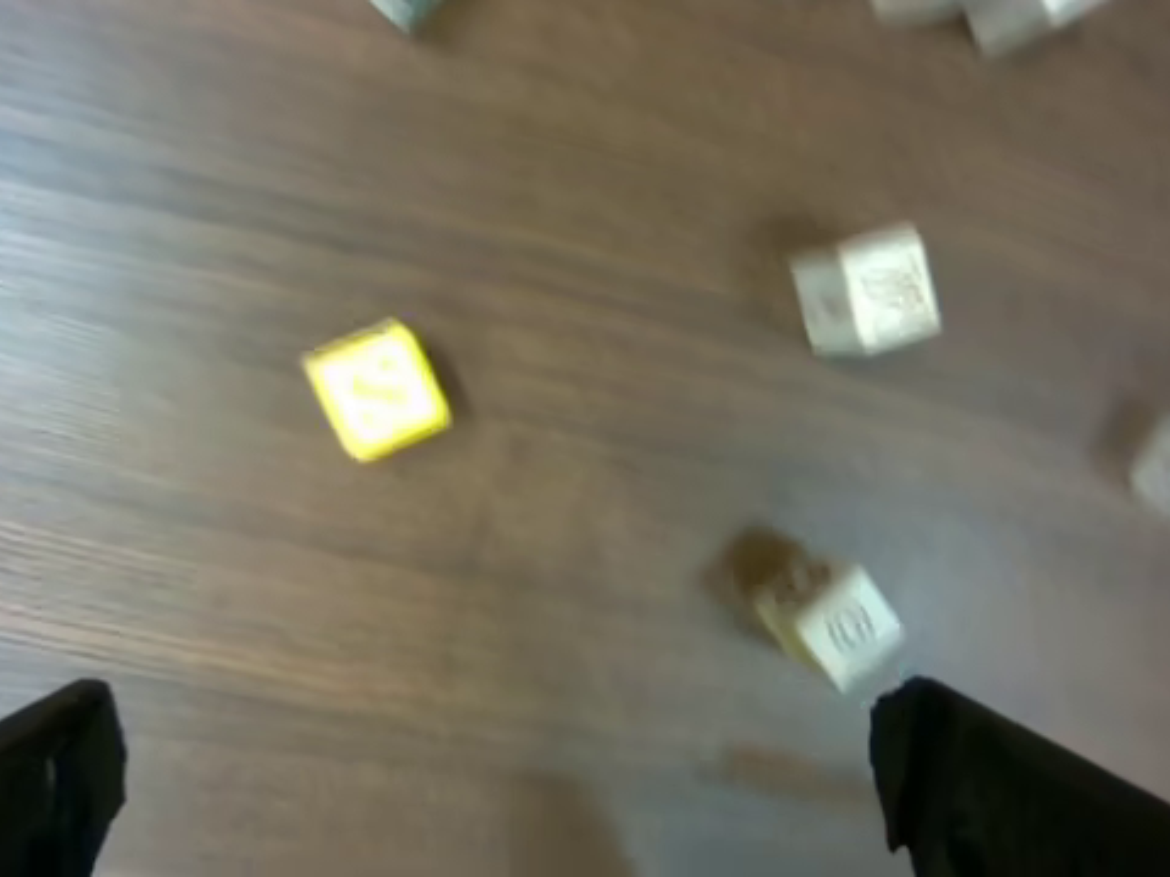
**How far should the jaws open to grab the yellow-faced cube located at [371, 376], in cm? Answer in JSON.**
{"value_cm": 3.0}

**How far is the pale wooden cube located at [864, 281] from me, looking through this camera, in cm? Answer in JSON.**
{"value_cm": 24.6}

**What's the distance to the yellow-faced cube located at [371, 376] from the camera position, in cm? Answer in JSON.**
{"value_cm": 22.2}

